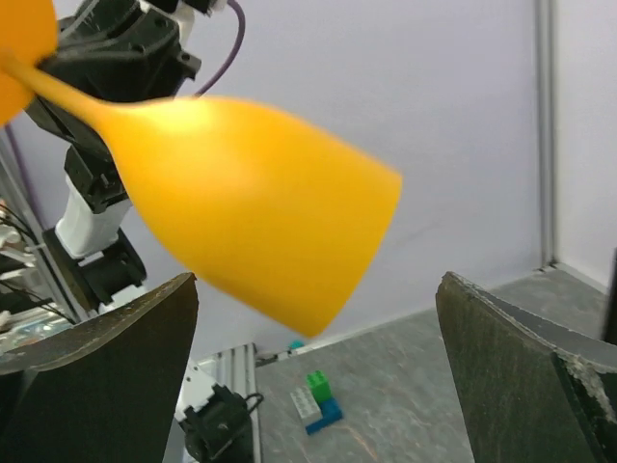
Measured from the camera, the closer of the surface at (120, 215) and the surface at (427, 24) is the surface at (120, 215).
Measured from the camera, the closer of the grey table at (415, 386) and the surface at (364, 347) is the grey table at (415, 386).
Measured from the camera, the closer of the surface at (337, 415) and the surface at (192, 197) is the surface at (192, 197).
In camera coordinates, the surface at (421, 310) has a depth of 89 centimeters.
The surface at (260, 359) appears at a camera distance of 91 centimeters.
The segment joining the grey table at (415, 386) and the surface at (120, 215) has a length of 54 centimeters.
